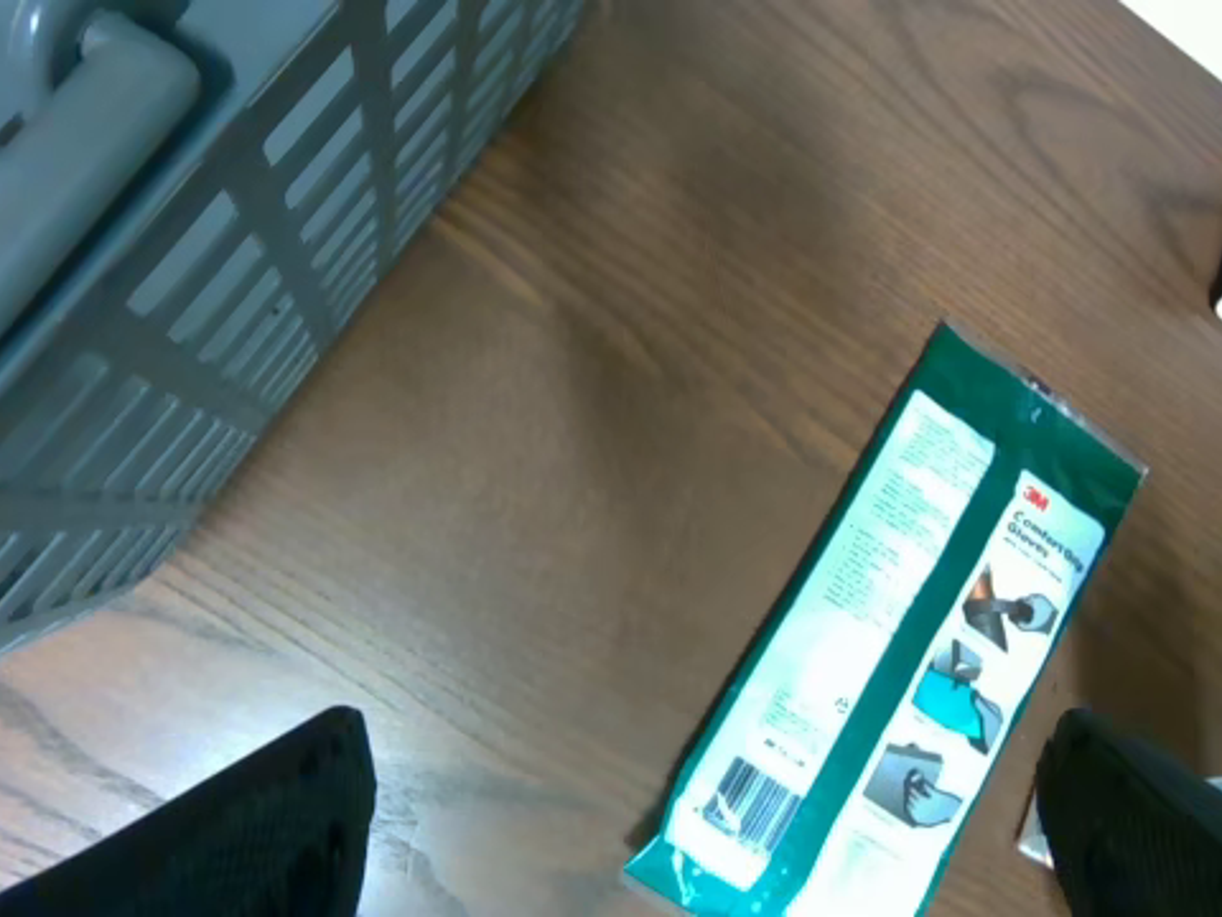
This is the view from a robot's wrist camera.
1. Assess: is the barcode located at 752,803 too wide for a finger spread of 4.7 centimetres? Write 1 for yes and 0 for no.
0
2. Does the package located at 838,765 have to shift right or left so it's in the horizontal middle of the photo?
left
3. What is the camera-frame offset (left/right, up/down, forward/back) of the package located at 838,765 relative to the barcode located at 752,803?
right 4.0 centimetres, up 1.2 centimetres, forward 1.3 centimetres
